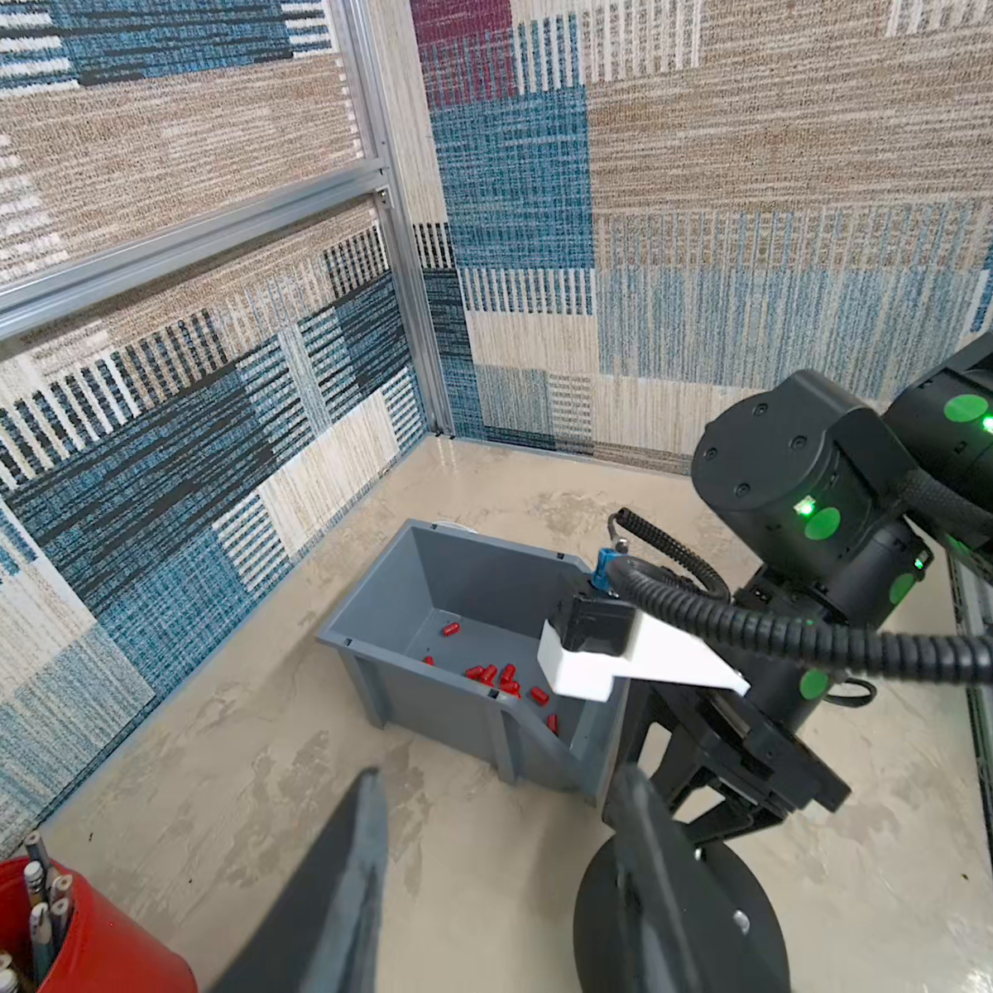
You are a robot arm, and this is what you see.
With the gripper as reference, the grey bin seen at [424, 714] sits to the left.
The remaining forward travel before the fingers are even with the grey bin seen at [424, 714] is 28 centimeters.
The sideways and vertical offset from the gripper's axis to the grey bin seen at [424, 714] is 7 centimeters to the left and 30 centimeters down.
